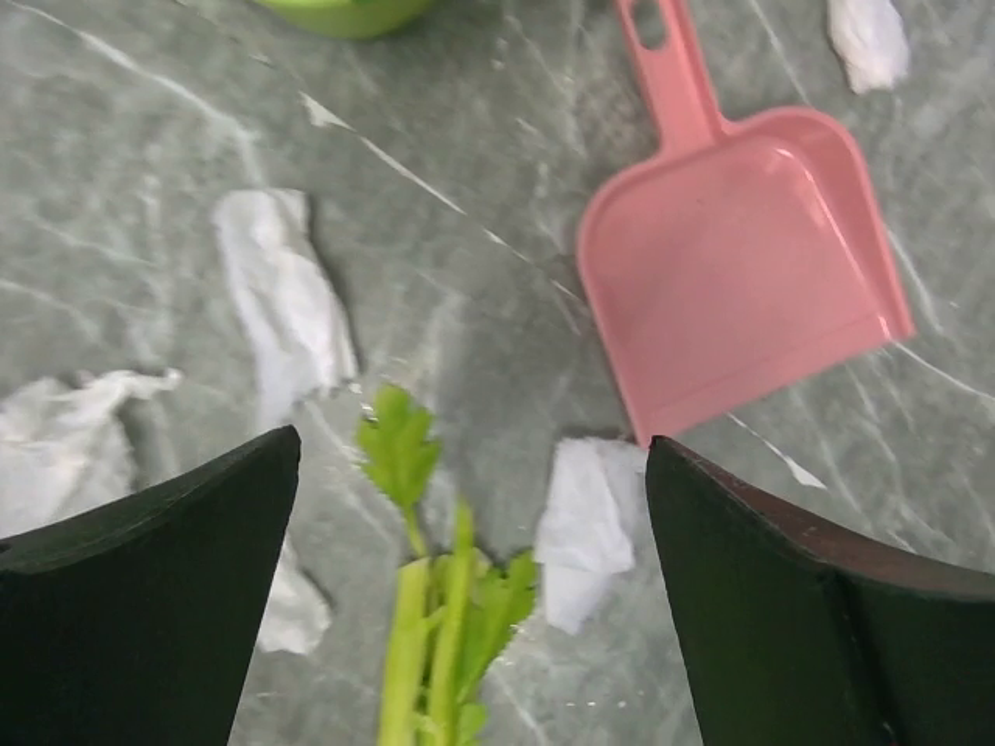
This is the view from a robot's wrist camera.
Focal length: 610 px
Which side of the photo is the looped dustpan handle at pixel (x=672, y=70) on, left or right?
right
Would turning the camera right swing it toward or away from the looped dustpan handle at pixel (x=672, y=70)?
toward
